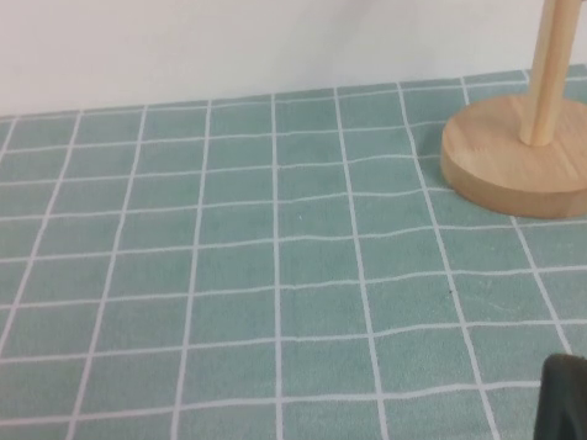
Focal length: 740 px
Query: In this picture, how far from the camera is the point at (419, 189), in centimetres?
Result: It's about 48.9 cm away.
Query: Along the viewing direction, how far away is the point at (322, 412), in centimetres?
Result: It's roughly 34.9 cm from the lens.
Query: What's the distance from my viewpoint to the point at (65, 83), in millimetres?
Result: Depth: 602 mm.
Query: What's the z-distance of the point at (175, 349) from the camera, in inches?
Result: Close to 15.4 in.
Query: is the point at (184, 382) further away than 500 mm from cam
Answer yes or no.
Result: No
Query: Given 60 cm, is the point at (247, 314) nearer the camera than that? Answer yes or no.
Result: Yes
